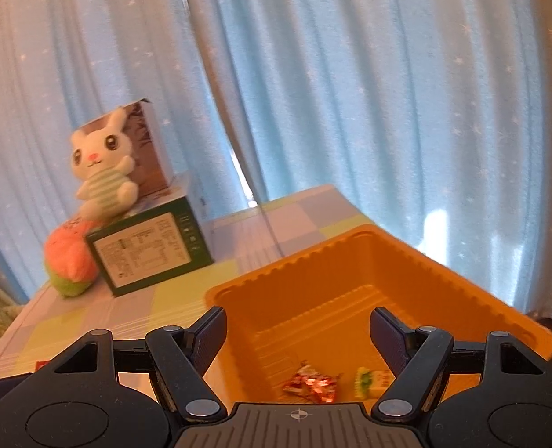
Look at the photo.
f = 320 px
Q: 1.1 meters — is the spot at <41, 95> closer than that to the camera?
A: Yep.
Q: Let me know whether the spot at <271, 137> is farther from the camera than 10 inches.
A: Yep.
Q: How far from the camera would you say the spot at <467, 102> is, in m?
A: About 0.669 meters.
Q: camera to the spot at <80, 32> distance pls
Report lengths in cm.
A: About 67.4 centimeters.
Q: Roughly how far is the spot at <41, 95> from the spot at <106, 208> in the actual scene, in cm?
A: About 59.4 centimeters.
